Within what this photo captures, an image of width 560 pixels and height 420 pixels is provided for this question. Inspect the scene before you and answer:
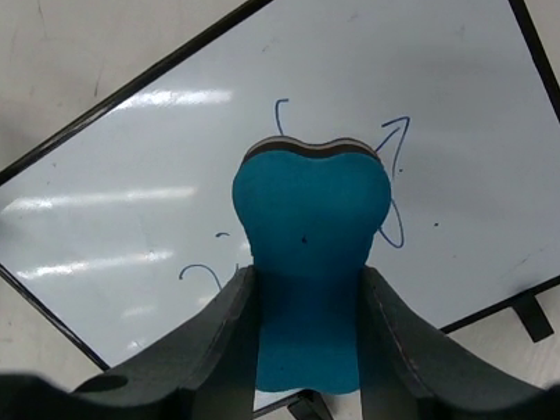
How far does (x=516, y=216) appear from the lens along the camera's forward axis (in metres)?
0.276

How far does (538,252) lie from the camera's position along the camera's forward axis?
0.285 meters

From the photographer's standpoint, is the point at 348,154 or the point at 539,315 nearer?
the point at 348,154

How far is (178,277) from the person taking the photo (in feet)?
1.002

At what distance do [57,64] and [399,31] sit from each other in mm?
352

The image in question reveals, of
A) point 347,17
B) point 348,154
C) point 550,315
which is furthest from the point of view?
point 550,315

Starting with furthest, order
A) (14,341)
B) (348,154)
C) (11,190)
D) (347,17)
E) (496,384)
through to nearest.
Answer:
(14,341)
(11,190)
(347,17)
(348,154)
(496,384)

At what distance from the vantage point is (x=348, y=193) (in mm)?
133

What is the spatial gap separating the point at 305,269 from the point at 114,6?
402 millimetres

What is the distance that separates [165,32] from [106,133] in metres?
0.204

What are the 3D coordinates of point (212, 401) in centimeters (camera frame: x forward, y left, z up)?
(6.8, 0.8, -2.4)

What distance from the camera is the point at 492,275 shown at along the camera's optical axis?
29.3cm

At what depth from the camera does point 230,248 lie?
0.966 feet

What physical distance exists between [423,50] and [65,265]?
0.219m

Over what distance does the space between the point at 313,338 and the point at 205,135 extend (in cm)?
14.3

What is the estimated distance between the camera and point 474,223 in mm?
279

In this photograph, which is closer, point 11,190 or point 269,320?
point 269,320

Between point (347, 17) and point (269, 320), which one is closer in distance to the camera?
point (269, 320)

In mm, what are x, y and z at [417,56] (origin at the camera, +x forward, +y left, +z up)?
(242, -63, 70)

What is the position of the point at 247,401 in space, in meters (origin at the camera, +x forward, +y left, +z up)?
(0.101, 0.006, -0.036)

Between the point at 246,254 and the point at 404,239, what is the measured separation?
0.086 m

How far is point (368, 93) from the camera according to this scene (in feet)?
0.825

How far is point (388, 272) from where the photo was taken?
29.6cm
